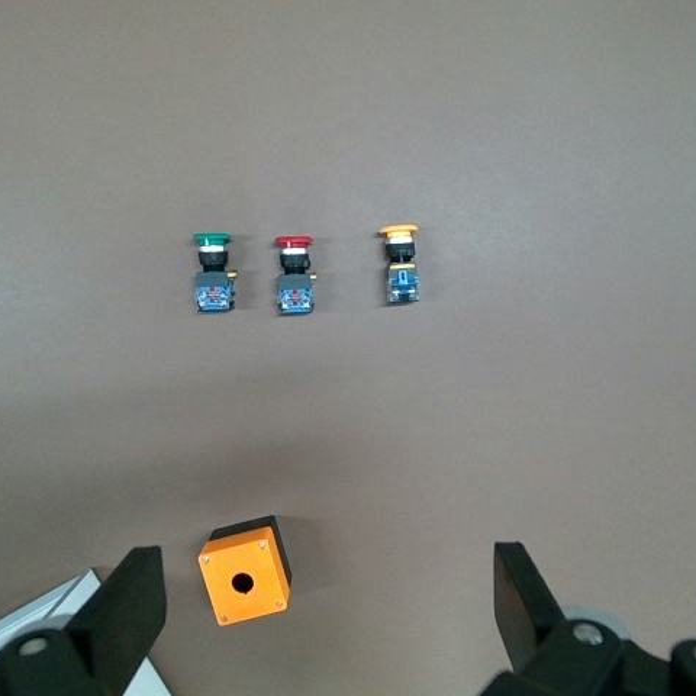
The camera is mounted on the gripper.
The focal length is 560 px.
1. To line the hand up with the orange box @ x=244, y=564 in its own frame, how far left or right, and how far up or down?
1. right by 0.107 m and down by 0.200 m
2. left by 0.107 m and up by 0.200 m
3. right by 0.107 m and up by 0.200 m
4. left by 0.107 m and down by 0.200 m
4.
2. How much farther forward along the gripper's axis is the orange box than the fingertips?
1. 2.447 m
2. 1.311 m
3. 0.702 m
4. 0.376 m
4.
